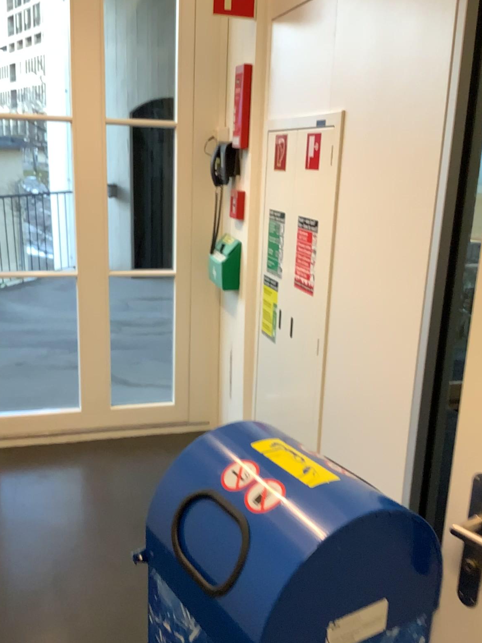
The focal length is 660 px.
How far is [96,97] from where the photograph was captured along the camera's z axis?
331cm

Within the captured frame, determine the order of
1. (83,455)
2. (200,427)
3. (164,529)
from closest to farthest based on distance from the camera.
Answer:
(164,529)
(83,455)
(200,427)

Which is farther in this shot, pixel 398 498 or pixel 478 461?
pixel 398 498

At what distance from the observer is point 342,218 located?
2.28 meters

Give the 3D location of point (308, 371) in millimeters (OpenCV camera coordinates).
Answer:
(267, 199, 2602)

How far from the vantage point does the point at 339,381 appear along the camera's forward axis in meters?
2.34

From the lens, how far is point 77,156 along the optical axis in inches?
130

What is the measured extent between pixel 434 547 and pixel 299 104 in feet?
6.18

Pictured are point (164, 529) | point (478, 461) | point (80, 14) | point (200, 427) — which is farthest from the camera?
point (200, 427)

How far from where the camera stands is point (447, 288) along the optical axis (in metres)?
1.75

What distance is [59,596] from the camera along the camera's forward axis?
236 cm

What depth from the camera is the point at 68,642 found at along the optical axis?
7.02 feet

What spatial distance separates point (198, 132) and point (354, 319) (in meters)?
1.73

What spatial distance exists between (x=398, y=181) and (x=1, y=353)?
381 cm

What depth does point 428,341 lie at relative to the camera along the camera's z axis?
180cm

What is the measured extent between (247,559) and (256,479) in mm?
139

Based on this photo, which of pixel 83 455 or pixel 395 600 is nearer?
pixel 395 600

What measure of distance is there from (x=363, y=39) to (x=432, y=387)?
1.09m

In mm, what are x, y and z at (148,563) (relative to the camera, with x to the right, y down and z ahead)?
(-172, 451, 1224)

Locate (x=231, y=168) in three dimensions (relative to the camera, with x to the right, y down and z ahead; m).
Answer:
(-0.05, -0.75, 3.26)

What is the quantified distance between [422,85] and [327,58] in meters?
0.67

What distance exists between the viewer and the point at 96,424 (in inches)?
145

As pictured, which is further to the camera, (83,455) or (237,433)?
(83,455)
